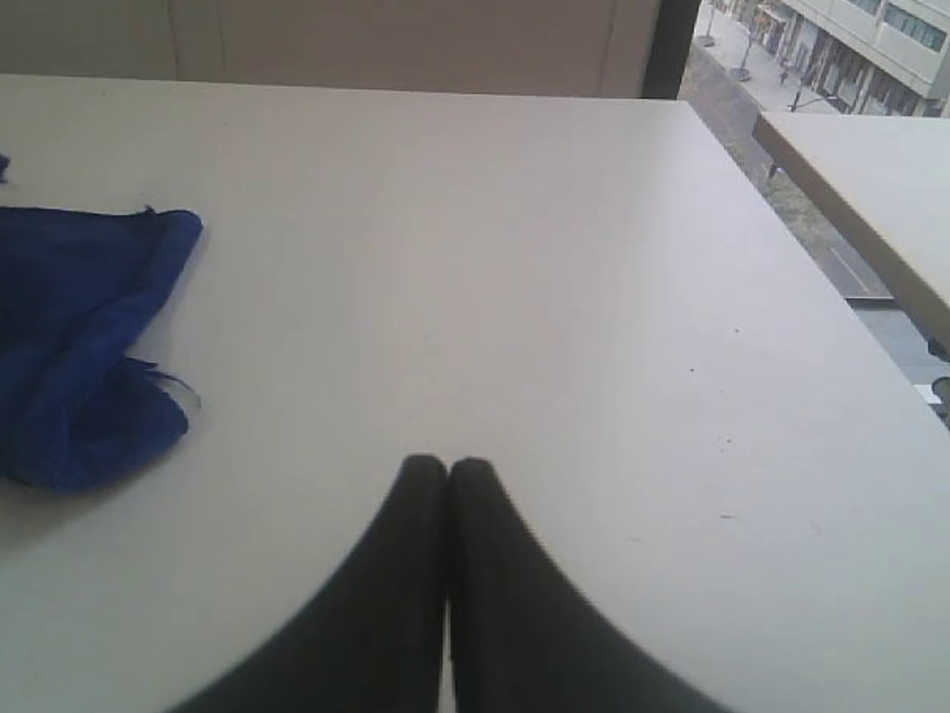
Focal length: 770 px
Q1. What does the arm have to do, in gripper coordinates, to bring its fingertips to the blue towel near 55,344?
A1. 18.5 centimeters to the left, 7.5 centimeters down, 24.8 centimeters forward

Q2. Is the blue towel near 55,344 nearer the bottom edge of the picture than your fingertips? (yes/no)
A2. no

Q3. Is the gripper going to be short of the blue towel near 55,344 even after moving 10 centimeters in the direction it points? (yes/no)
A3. yes

